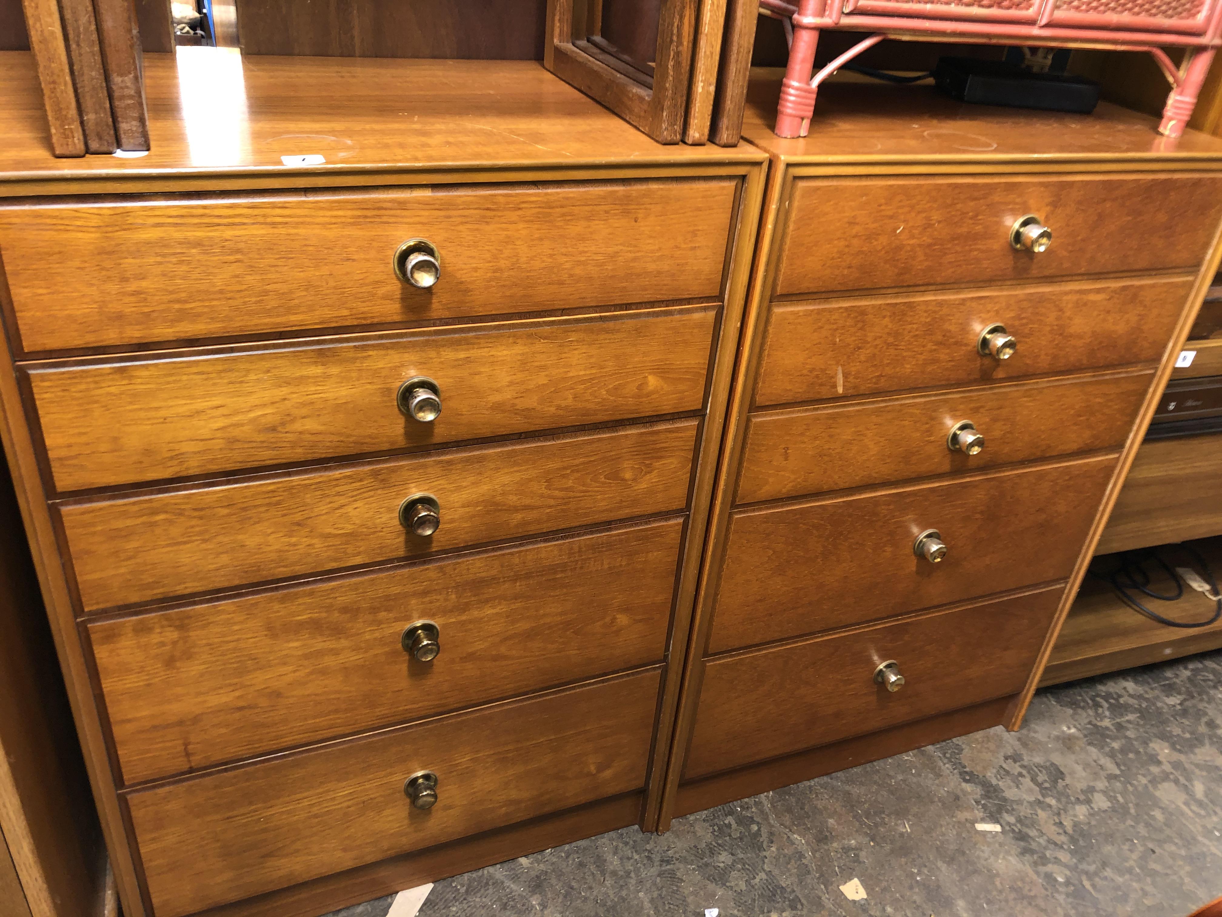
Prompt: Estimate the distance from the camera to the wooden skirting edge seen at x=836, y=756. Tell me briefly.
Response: Somewhere near 2.06 metres.

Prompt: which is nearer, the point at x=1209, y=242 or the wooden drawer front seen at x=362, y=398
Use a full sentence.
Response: The closer one is the wooden drawer front seen at x=362, y=398.

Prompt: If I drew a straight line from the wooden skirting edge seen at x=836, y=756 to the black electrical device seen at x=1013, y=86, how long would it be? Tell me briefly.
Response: Approximately 1.06 metres.

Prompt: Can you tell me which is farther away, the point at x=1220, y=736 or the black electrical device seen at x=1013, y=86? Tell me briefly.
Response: The point at x=1220, y=736, I'd say.

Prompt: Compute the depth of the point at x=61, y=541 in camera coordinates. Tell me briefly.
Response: It's 1.38 metres away.

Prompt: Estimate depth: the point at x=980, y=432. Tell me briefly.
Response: 1.78 metres or so.

